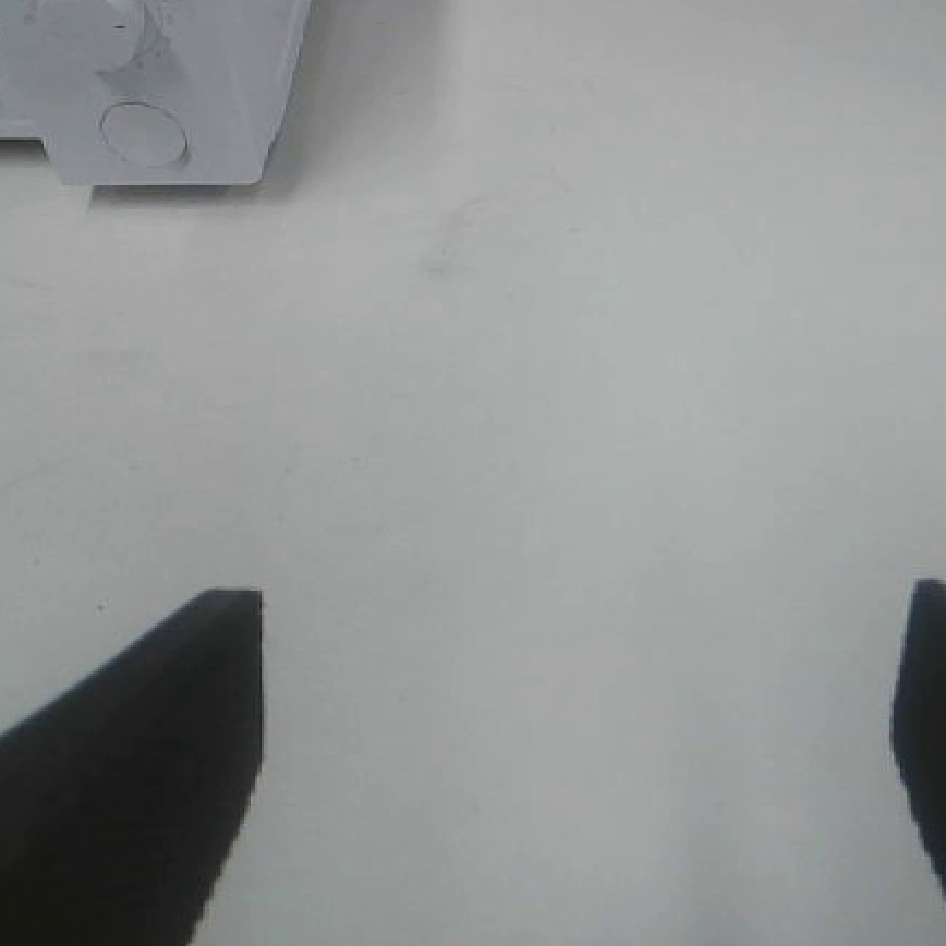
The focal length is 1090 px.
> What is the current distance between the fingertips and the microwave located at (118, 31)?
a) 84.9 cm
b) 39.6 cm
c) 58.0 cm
b
